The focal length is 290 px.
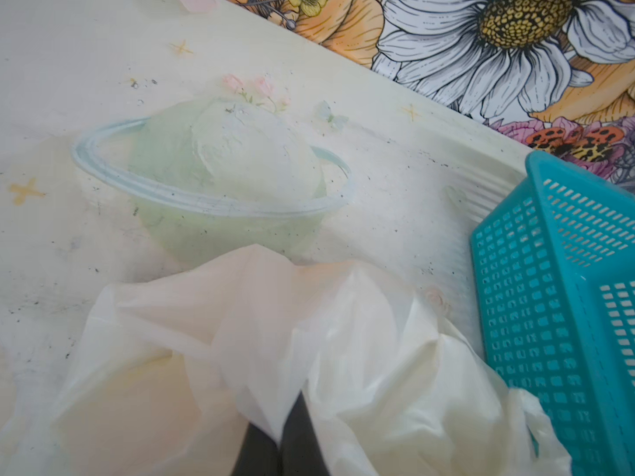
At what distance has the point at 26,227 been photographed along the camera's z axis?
193 mm

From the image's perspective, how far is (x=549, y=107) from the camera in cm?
52.8

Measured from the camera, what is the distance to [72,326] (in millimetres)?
187

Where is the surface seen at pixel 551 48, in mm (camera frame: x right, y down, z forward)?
(327, -252, 449)

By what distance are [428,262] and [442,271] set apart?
19 millimetres

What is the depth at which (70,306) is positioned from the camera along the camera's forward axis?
0.625ft

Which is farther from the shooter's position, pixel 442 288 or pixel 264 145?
pixel 442 288

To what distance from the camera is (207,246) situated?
248 mm

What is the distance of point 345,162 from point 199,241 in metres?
0.196

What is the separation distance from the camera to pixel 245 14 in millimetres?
388

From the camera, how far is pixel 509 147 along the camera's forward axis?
53.3cm

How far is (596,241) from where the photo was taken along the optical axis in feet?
1.367

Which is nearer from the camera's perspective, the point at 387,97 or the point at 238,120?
the point at 238,120

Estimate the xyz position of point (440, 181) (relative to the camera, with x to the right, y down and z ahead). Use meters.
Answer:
(0.162, -0.074, 0.420)

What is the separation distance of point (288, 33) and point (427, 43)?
0.209 m

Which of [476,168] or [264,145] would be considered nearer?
[264,145]

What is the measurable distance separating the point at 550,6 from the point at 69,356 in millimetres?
624

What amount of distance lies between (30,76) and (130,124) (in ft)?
0.311

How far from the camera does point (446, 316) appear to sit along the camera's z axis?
33.3 centimetres

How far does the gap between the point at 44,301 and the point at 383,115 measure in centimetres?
42.4

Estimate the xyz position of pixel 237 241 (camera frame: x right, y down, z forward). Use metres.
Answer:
(-0.075, 0.003, 0.261)
